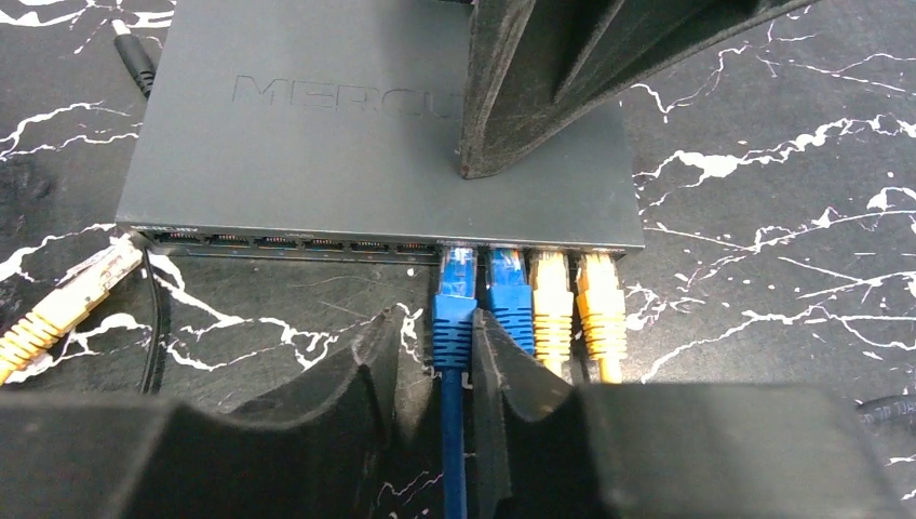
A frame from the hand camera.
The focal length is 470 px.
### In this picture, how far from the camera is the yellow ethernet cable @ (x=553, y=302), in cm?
Roughly 15 centimetres.

